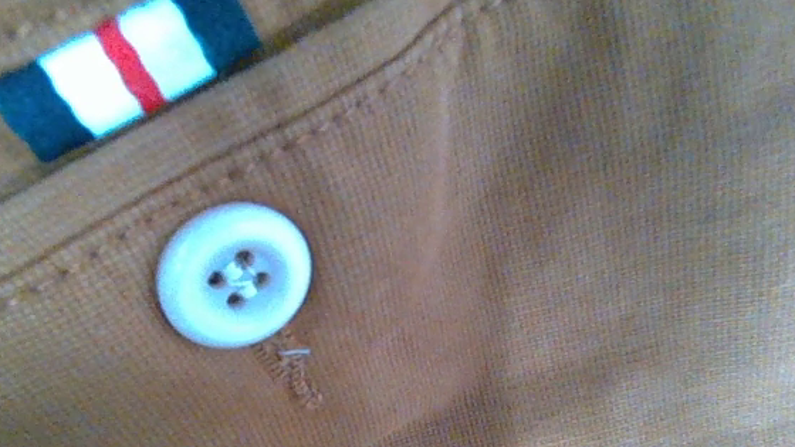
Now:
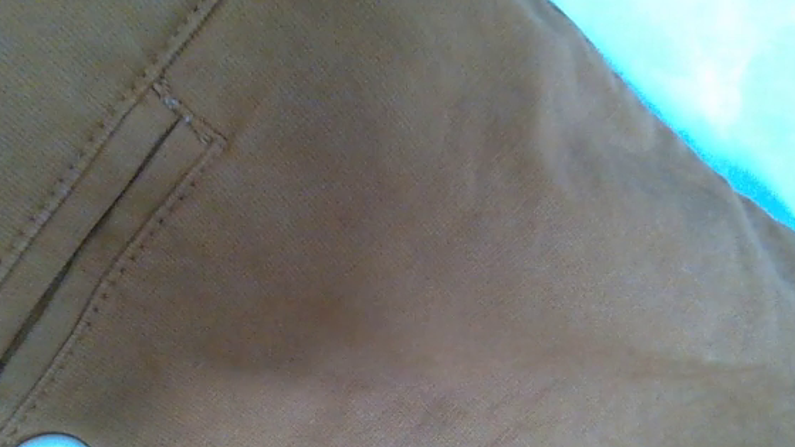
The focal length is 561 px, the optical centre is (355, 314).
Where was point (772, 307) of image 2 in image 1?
out of view
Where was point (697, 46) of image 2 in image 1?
out of view
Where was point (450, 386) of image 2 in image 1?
out of view
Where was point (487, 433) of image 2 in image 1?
out of view
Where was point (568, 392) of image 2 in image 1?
out of view
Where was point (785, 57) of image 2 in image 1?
out of view
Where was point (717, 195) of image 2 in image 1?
out of view
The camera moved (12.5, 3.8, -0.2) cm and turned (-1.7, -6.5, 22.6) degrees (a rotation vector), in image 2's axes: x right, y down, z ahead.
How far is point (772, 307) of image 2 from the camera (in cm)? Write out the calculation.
Same point in image 1: out of view, so can't triangulate
Depth ≈ 17.7 cm
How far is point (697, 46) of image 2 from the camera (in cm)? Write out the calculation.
Same point in image 1: out of view, so can't triangulate
Depth ≈ 17.0 cm
